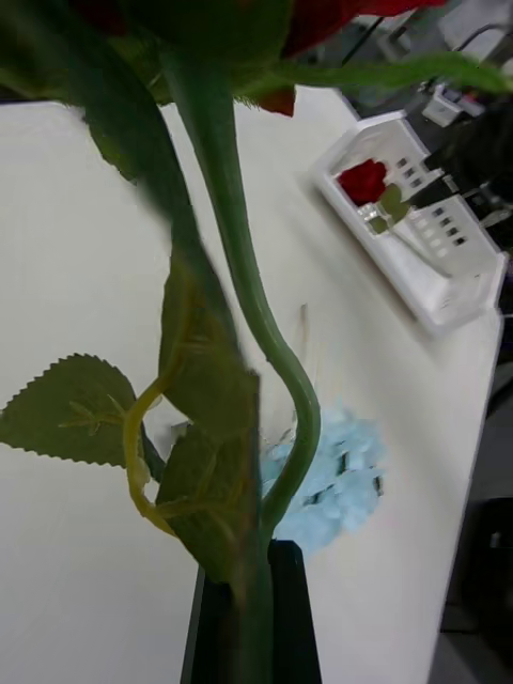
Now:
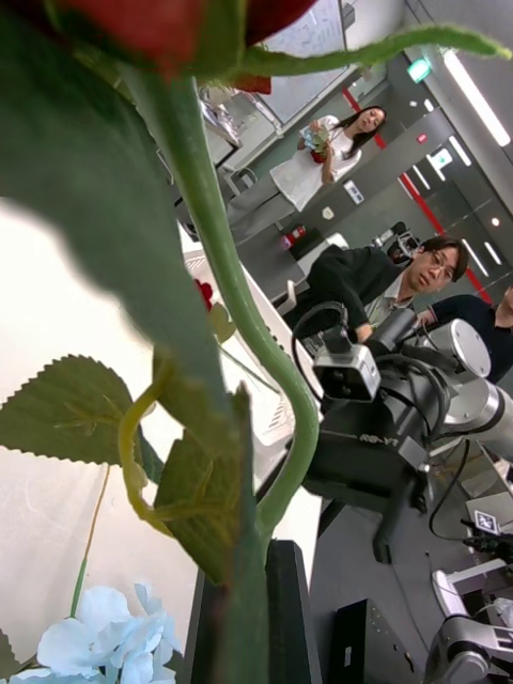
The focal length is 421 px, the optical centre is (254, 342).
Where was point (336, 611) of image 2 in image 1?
[486, 501]
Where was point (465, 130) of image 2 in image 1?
out of view
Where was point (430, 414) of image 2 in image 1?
out of view
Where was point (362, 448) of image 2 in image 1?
out of view
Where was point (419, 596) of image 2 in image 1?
out of view
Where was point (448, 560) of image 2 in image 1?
out of view
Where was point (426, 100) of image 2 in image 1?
out of view
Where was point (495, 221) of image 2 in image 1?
out of view
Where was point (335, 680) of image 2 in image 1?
[478, 556]
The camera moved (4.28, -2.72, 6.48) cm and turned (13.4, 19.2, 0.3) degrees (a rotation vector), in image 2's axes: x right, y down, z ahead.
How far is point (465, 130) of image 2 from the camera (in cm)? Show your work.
Match in image 1: out of view, so can't triangulate
Depth ≈ 496.1 cm
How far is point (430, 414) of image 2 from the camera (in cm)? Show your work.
Match in image 1: out of view, so can't triangulate
Depth ≈ 35.3 cm
